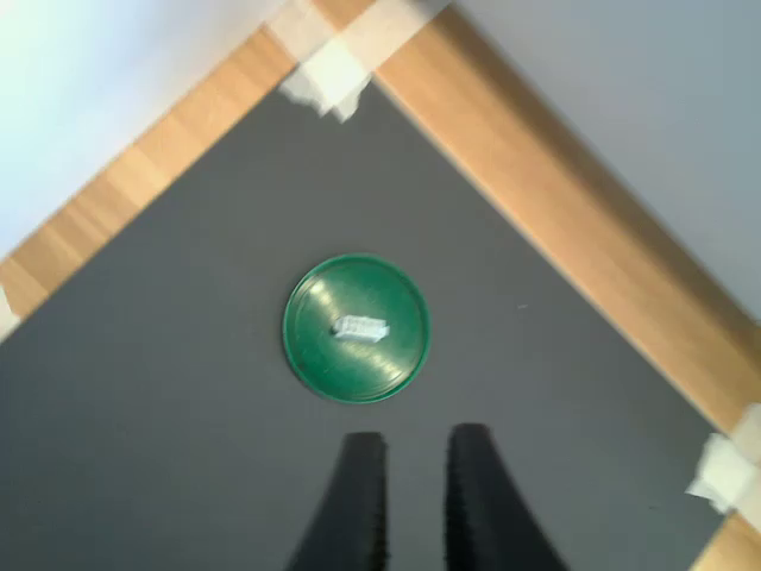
[request] will need to grip the lid seen at [310, 358], how wide is it
Answer in a sentence.
[reply] To grasp the lid seen at [310, 358], the gripper must open about 8.5 centimetres.
[request] depth of the lid seen at [310, 358]
Answer in a sentence.
[reply] The range from the camera to the lid seen at [310, 358] is 40.4 centimetres.
